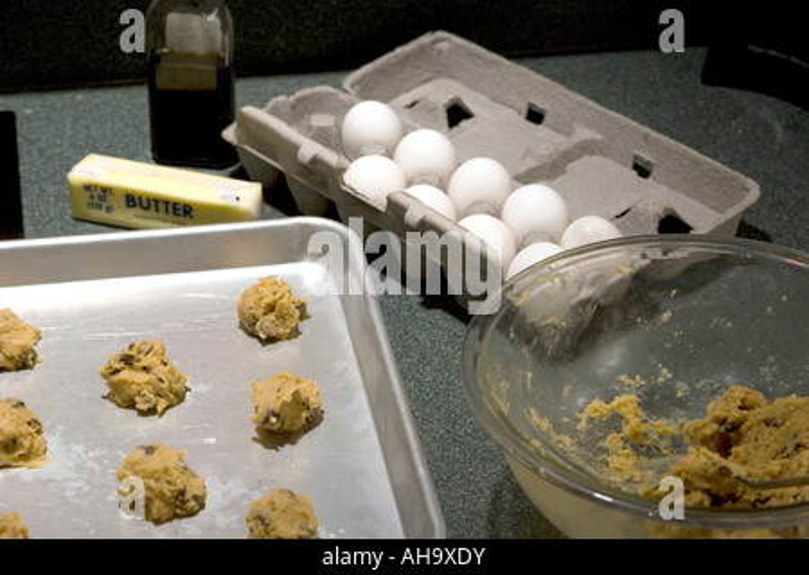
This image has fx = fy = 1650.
Operator: Determine the length of the egg carton at (493, 132). Reply in plain English.
Robot: Roughly 33.3 centimeters at its longest.
Operator: what depth is the egg carton at (493, 132) at
Reply in plain English.
Robot: It's roughly 106.6 centimeters from the lens.
Operator: How much length does the stick of butter at (157, 194) have? Reply in plain English.
Robot: About 11.6 centimeters, I think.
Operator: For a 6 centimeters opening, is the white egg at (534, 214) narrow enough?
Robot: Yep.
Operator: The cookie dough ball at (162, 482): how wide? Reply in plain English.
Robot: It measures about 4.0 centimeters.
Operator: Planning a pinch grasp: is the stick of butter at (157, 194) narrower than the 8.3 centimeters finger gap?
Robot: Yep.
